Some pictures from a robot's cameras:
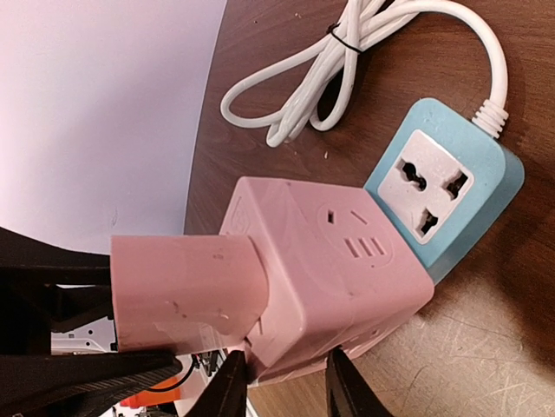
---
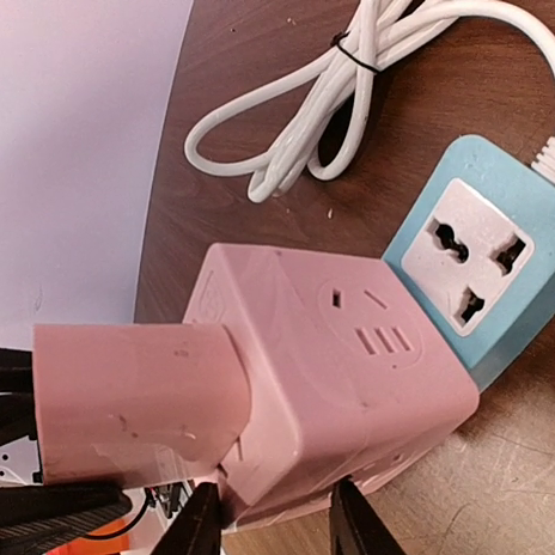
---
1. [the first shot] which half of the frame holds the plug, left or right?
left
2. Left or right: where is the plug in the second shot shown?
left
